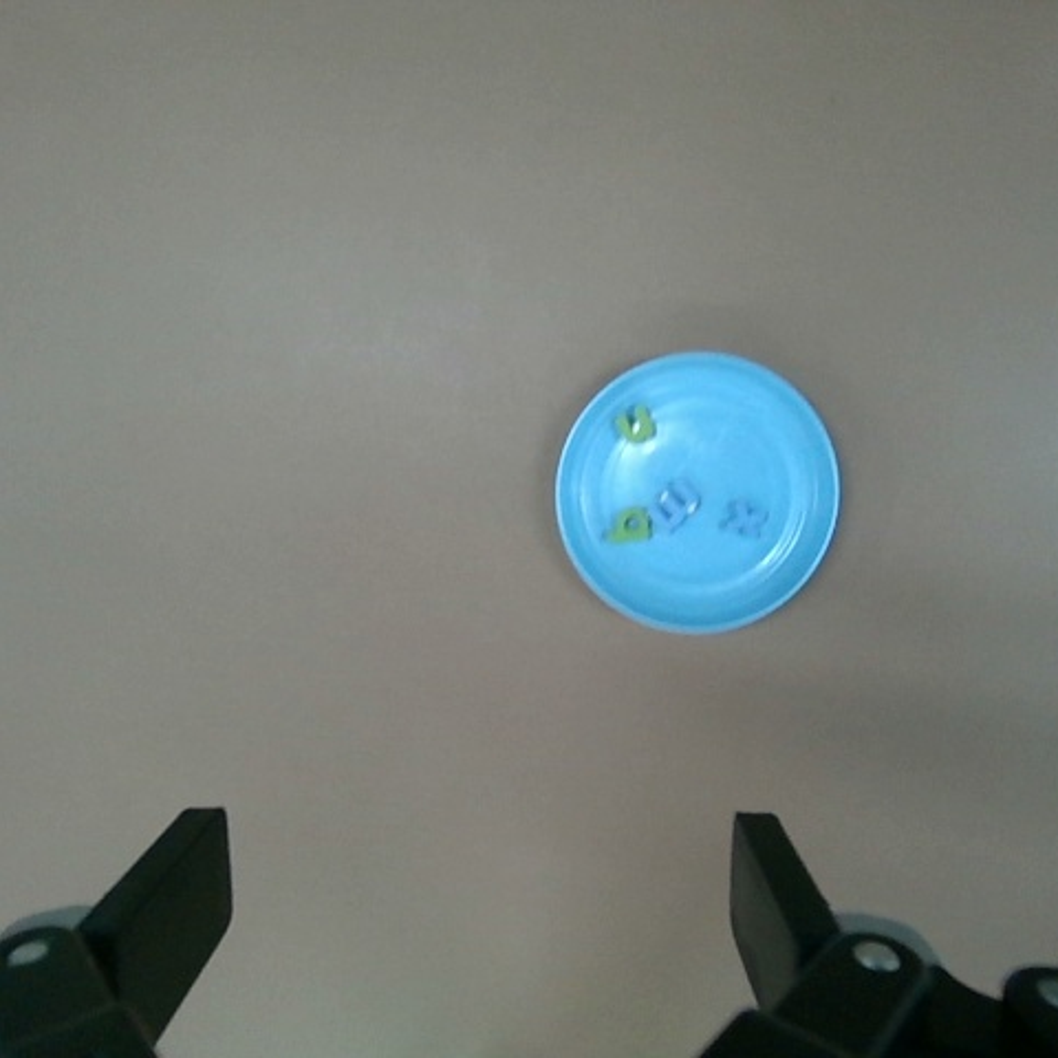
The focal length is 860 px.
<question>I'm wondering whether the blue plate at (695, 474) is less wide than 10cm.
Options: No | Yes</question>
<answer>No</answer>
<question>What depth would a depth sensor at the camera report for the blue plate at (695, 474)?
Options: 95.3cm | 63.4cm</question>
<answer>63.4cm</answer>
